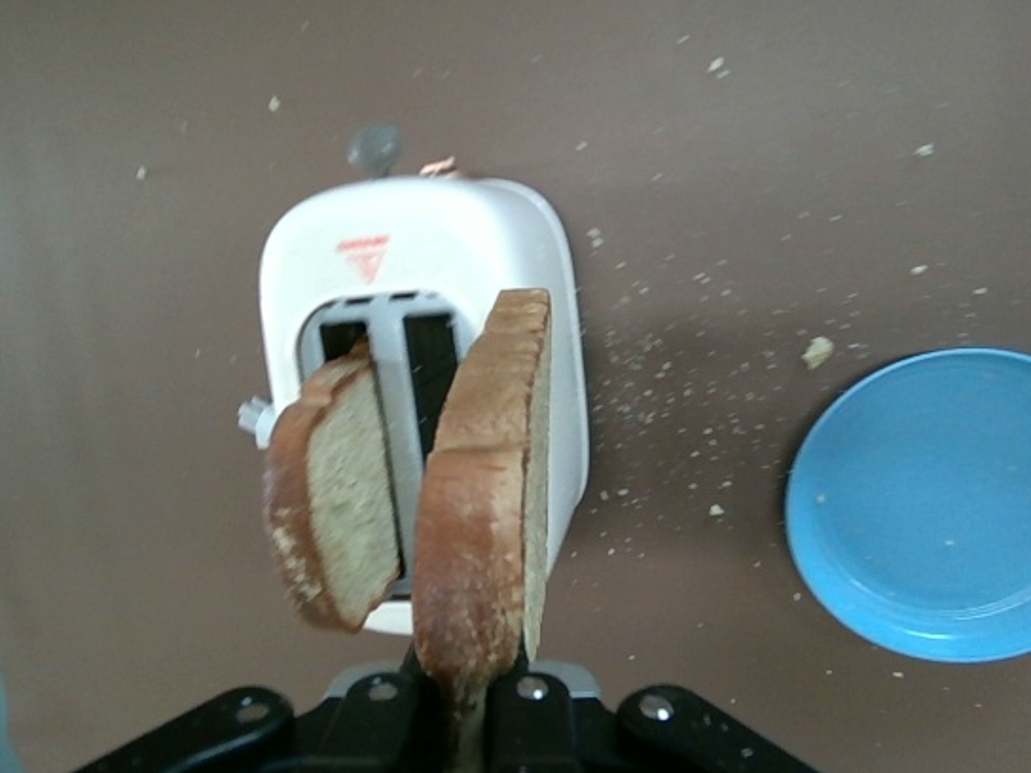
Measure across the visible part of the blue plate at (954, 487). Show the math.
Actual size ≈ 19.4 cm
Opposite edges: (953, 351), (953, 660)
Apparent size = 660 - 351 = 309 px
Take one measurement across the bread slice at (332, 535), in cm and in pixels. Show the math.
Actual size ≈ 10.7 cm
Opposite edges: (312, 374), (345, 630)
Apparent size = sqrt((345 - 312)^2 + (630 - 374)^2) = 258 px
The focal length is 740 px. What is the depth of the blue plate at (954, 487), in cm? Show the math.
Depth = focal length * actual size / apparent size = 740 * 19.4 / 309 = 46.5 cm
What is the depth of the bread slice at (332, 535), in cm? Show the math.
Depth = focal length * actual size / apparent size = 740 * 10.7 / 258 = 30.7 cm
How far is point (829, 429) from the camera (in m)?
0.449
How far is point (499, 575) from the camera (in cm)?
12.3
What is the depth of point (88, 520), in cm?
58.6
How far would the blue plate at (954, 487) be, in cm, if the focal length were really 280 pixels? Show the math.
Depth = focal length * actual size / apparent size = 280 * 19.4 / 309 = 17.6 cm
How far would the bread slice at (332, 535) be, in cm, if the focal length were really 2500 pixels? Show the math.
Depth = focal length * actual size / apparent size = 2500 * 10.7 / 258 = 103.7 cm
